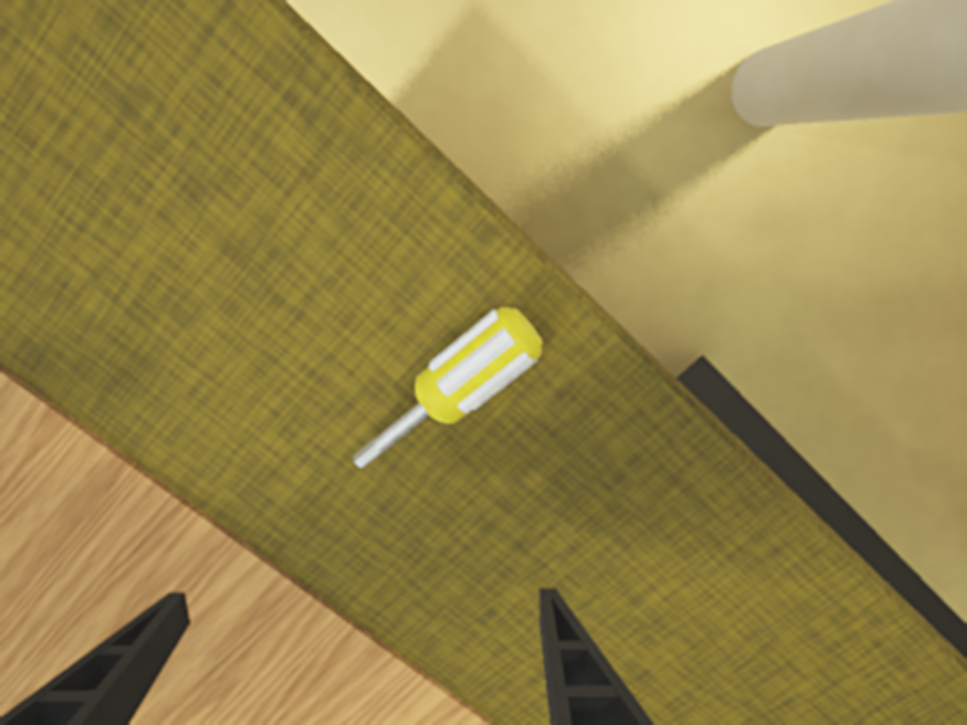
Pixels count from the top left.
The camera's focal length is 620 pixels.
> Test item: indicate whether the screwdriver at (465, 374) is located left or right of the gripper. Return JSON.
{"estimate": "right"}
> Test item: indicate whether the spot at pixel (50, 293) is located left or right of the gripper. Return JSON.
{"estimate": "left"}
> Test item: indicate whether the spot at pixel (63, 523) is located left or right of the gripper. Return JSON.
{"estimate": "left"}
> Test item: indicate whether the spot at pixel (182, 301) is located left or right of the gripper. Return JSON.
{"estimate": "left"}
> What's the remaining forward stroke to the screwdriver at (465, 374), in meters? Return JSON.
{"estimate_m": 0.091}
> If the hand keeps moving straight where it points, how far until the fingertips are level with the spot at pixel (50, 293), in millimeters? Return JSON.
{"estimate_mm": 114}
